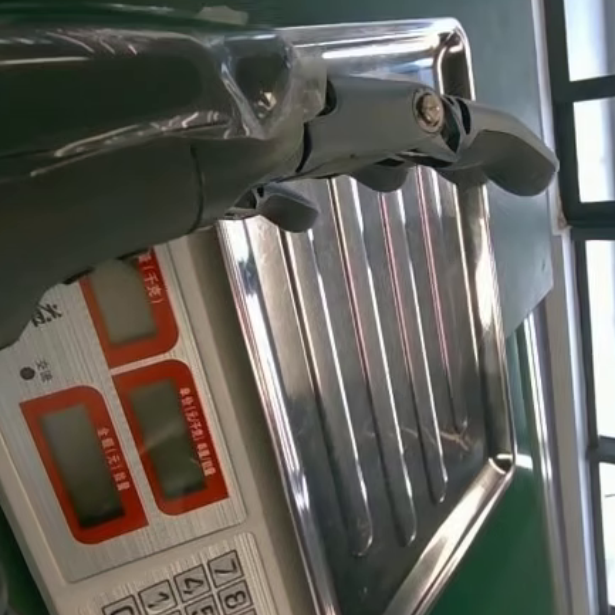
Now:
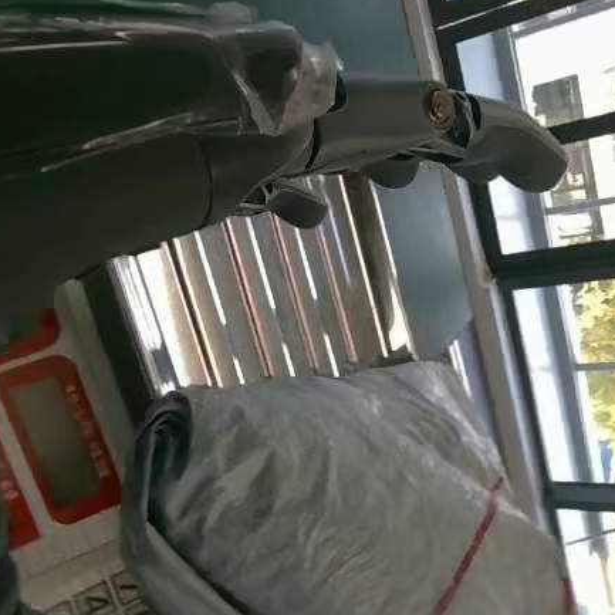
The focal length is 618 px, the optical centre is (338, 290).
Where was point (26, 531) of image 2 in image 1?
[136, 515]
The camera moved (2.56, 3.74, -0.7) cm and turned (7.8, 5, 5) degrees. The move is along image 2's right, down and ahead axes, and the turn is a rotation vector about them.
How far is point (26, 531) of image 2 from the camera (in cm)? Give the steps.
In image 1: (136, 515)
Lens distortion: small
With the camera's turn undone = (136, 515) rotated by (-7.8, -5, -5) degrees = (85, 647)
Disparity in y = 647 - 531 = 116 px
Pixels from centre = 647 - 290 = 357 px
Depth = (focal length × move down - pixels from centre × move ahead) / disparity = (618 × 3.74 - 357 × (-0.7)) / 116 = (2311.32 - (-249.9)) / 116 = 2561.22 / 116 = 22.1 cm
